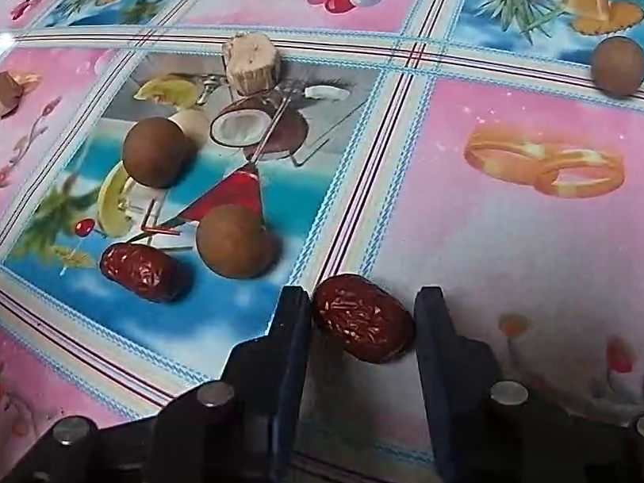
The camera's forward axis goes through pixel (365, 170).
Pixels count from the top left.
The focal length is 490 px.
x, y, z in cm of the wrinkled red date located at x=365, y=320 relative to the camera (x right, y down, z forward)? (0.1, 3.6, 11.8)
